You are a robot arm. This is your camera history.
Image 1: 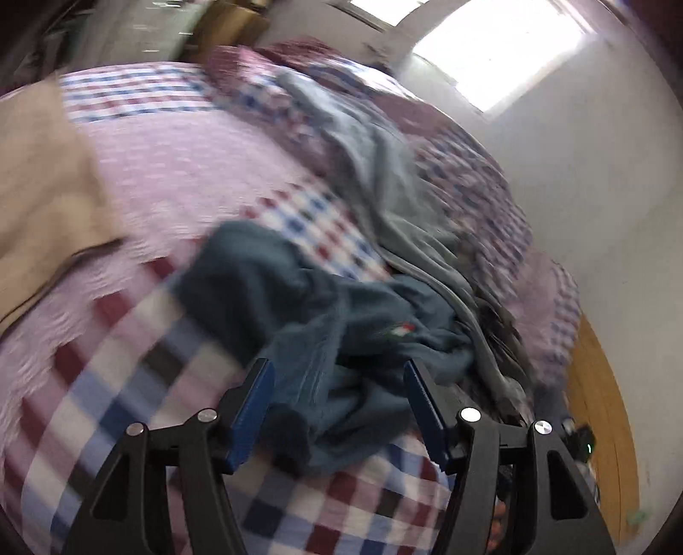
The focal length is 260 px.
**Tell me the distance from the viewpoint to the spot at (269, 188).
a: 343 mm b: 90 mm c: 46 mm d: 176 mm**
a

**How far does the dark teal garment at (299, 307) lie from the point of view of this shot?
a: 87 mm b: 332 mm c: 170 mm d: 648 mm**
c

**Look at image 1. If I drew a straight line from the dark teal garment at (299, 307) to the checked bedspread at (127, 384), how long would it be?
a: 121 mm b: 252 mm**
a

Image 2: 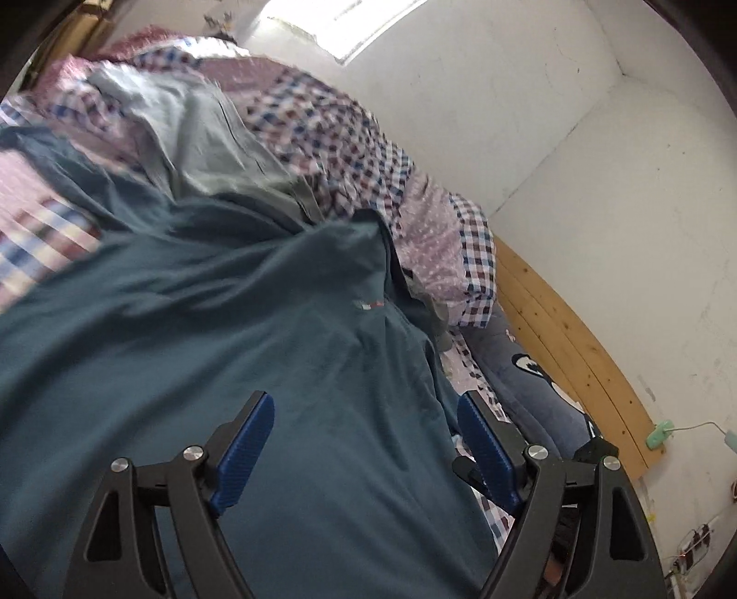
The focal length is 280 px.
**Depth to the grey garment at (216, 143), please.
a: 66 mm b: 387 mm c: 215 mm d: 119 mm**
b

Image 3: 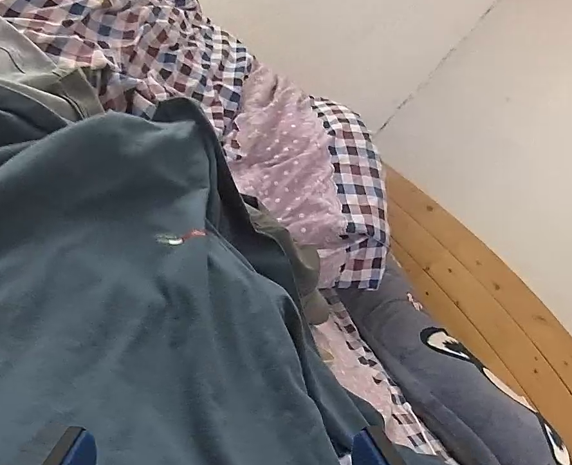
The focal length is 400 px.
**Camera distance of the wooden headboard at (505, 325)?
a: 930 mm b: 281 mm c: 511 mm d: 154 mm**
a

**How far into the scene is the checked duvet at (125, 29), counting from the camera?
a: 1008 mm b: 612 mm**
b

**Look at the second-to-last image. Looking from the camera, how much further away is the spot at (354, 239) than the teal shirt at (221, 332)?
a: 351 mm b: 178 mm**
b

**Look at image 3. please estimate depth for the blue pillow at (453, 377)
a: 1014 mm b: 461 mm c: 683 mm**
c

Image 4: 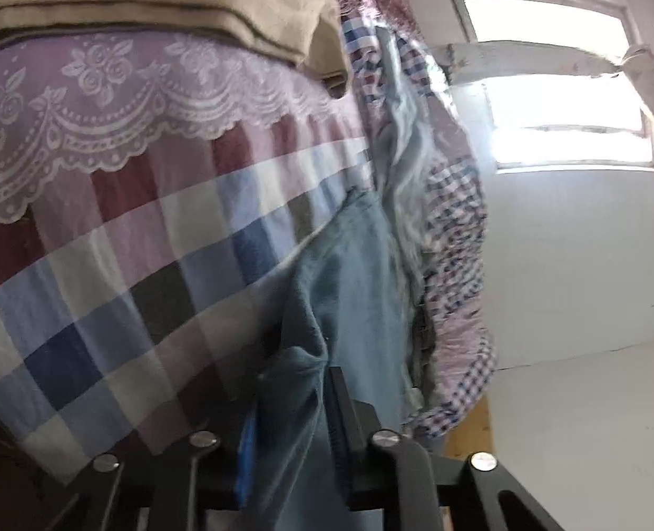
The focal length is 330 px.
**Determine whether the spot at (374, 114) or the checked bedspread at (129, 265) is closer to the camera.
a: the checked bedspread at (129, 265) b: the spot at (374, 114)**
a

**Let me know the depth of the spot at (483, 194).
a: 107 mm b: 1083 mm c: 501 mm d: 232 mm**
b

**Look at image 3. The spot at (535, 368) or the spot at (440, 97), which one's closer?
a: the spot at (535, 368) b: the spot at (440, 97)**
a

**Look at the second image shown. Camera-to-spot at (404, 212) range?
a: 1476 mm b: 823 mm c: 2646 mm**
b

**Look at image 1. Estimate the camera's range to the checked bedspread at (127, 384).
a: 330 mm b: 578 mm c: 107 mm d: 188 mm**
c

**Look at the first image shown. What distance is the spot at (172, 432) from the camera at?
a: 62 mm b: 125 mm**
a

